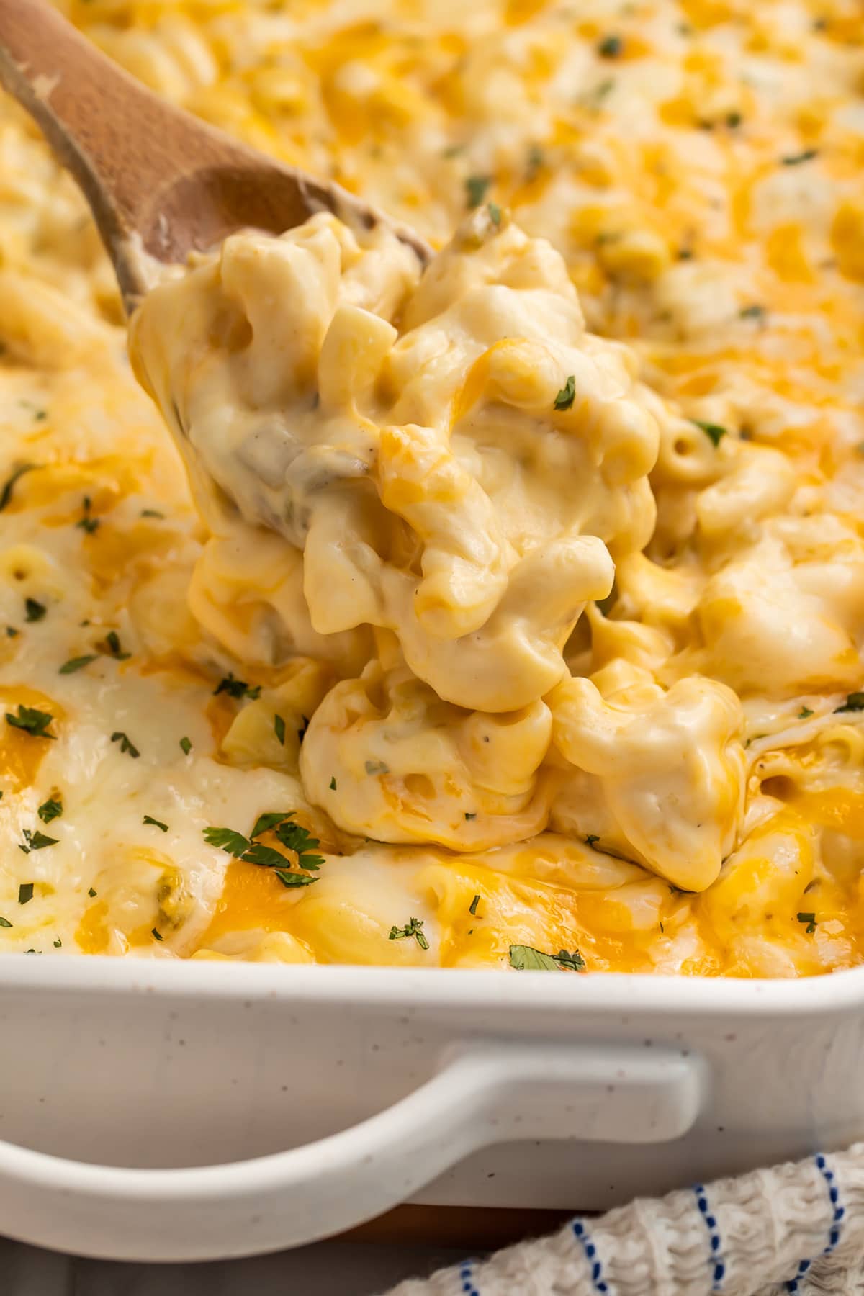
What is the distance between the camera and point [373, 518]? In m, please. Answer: About 0.392 m.
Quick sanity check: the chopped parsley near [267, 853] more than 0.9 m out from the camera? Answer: No.
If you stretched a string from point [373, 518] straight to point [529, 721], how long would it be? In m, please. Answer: About 0.047 m.
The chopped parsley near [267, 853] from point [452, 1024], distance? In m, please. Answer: About 0.060 m.
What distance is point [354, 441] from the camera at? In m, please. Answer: About 0.388 m.
